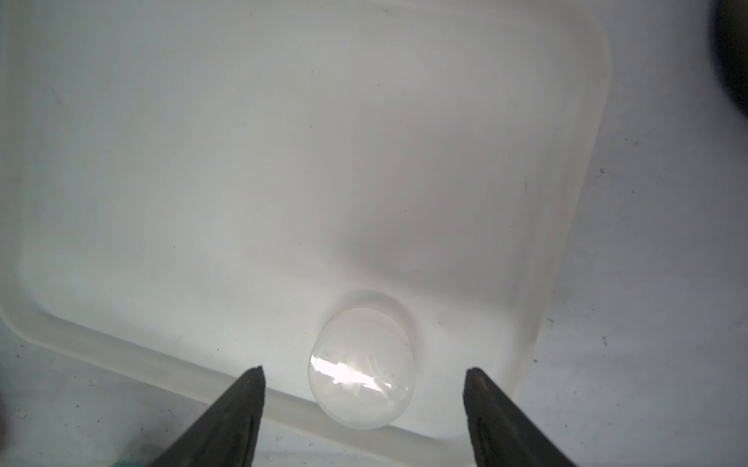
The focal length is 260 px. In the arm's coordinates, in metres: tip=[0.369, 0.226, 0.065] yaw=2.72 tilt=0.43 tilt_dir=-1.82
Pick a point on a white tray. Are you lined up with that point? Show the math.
White tray: pixel (266, 164)
Where the gripper would land: (372, 328)
Offset right in the picture ≈ -0.057 m
Offset up in the picture ≈ 0.083 m
Picture right, in the arm's axes = (cos(yaw), sin(yaw)) = (cos(2.72), sin(2.72)) = (-0.912, 0.409)
Picture up, in the arm's axes = (-sin(yaw), cos(yaw)) = (-0.409, -0.912)
Move = offset right · picture right + offset up · picture up = -0.057 · (-0.912, 0.409) + 0.083 · (-0.409, -0.912) = (0.018, -0.099) m
Goal = tip + move = (0.369, 0.226) + (0.018, -0.099) = (0.387, 0.127) m
Distance to move = √(0.018² + (-0.099)²) = 0.101 m
Lined up (within 0.02 m)? 0.101 ≥ 0.02, so no
